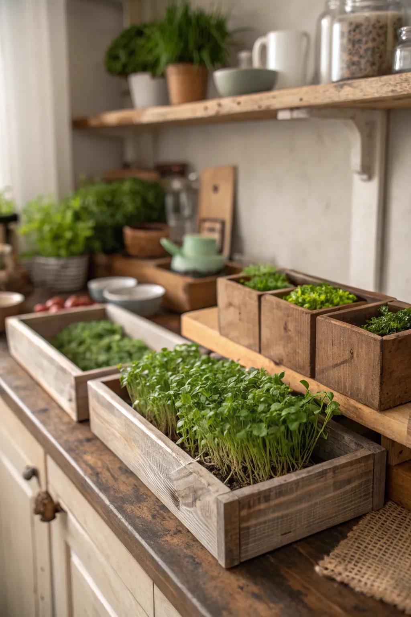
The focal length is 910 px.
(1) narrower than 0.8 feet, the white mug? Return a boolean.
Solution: true
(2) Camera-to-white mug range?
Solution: 6.2 feet
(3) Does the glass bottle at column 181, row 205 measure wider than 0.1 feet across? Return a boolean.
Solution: true
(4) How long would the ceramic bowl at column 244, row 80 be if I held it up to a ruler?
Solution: 0.4 feet
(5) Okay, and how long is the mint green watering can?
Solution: 0.5 feet
